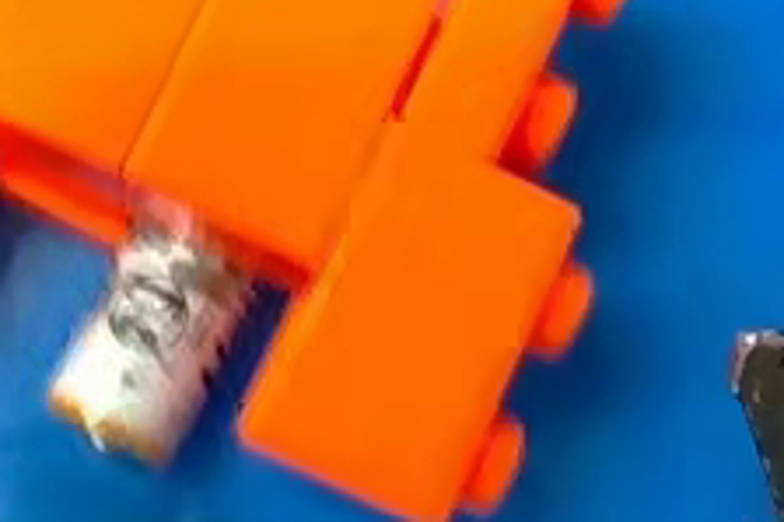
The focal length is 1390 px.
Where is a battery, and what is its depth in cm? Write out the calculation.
Position in the image: (145, 327)
Edges: (99, 308), (220, 373)
Apparent size = √((220 − 99)² + (373 − 308)²) = 137 px
Real size ≈ 1.2 cm
Depth = focal length × real size ÷ apparent size = 1390 × 1.2 ÷ 137 = 12.2 cm
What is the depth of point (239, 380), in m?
0.130
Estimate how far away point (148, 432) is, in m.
0.119
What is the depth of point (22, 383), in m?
0.130
